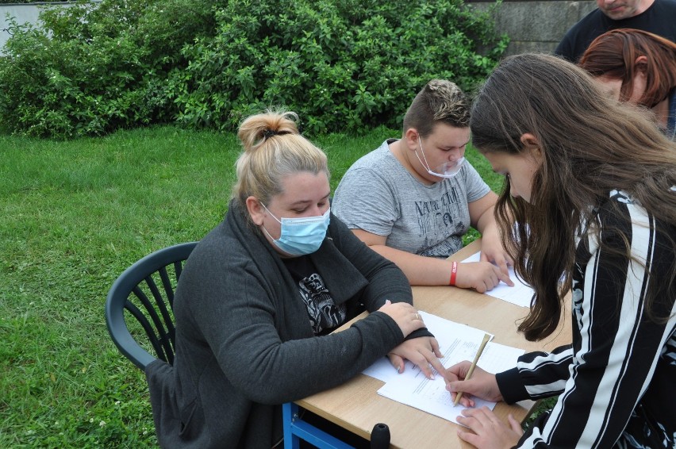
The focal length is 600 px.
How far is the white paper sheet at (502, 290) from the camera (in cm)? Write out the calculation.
Opposite edges: (461, 262), (533, 295)
Real size ≈ 29.2 cm
Size in the image = √((533 − 461)² + (295 − 262)²) = 79 px
Distance from the camera = focal length × real size / size in the image = 600 × 29.2 / 79 = 221.8 cm
